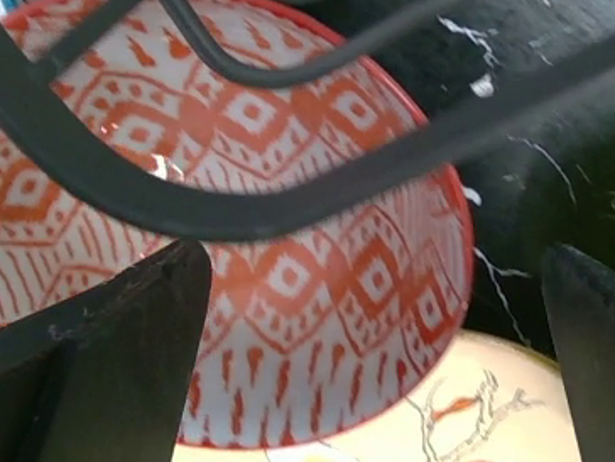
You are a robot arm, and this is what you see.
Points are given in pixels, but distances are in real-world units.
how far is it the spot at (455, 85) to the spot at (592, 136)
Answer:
approx 4.3 cm
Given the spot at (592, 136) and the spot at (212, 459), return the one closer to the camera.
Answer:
The spot at (592, 136) is nearer.
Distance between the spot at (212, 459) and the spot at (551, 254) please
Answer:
Approximately 15.3 cm.
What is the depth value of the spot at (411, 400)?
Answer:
Maybe 22.2 cm.
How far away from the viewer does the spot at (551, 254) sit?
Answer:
14.1 cm from the camera.
